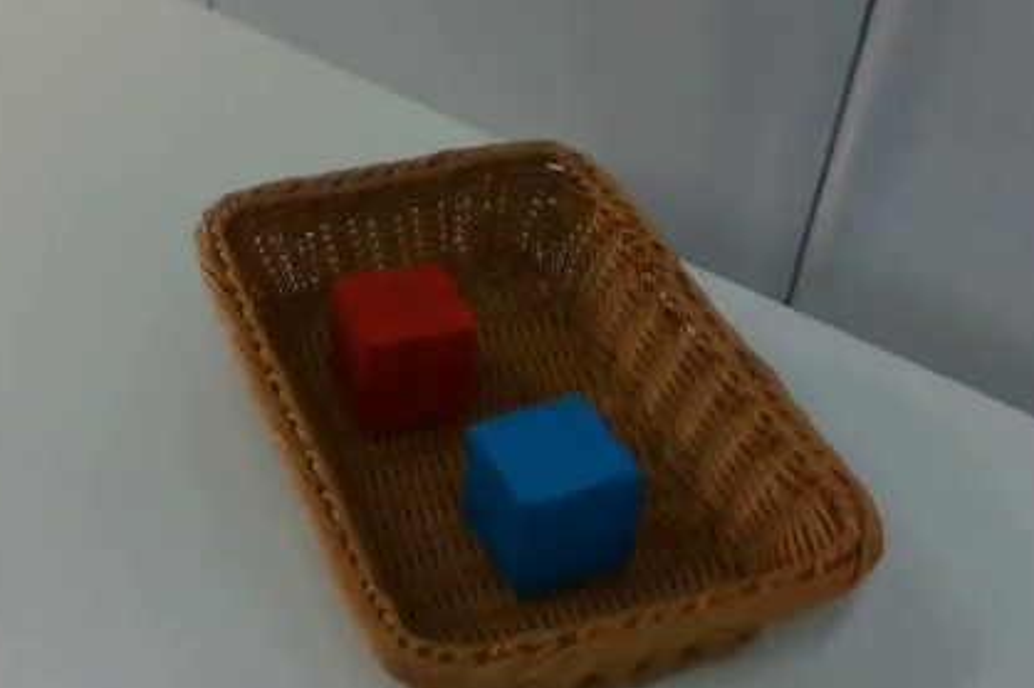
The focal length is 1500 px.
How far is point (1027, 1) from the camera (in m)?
0.612
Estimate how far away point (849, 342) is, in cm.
71.5
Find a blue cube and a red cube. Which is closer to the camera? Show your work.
Blue cube: pixel (552, 491), depth ≈ 55.3 cm
Red cube: pixel (404, 350), depth ≈ 61.7 cm
Depths: 55.3 < 61.7
Closer: blue cube
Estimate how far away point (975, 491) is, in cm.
64.6
